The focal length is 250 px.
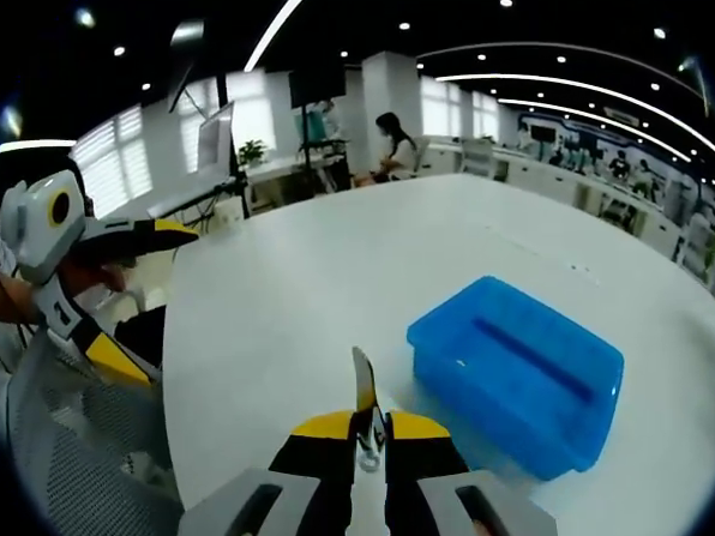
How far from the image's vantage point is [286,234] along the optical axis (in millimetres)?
513

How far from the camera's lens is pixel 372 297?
1.000ft

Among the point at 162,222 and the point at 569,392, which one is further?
the point at 162,222

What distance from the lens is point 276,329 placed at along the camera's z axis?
0.269m

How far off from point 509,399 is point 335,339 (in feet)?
0.575

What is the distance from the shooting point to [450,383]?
157 millimetres

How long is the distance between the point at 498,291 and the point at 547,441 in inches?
6.01

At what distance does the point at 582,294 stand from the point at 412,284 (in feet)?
0.874

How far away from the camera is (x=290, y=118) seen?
365.3cm

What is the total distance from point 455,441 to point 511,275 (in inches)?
10.33

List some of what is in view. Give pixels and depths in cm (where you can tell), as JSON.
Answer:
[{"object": "tweezers", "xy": [362, 390]}, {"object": "white table", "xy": [282, 283], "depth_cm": 34.9}, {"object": "blue container", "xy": [517, 373], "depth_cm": 18.1}]

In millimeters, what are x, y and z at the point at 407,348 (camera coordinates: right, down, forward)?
(47, 76, 230)

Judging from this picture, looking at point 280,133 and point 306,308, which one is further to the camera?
point 280,133

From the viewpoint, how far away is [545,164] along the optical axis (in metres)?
1.944

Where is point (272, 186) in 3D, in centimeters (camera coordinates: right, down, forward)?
(-101.5, -98.9, 283.1)

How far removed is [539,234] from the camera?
0.442 meters

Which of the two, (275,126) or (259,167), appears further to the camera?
(275,126)

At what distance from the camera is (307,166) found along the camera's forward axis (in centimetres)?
174.6
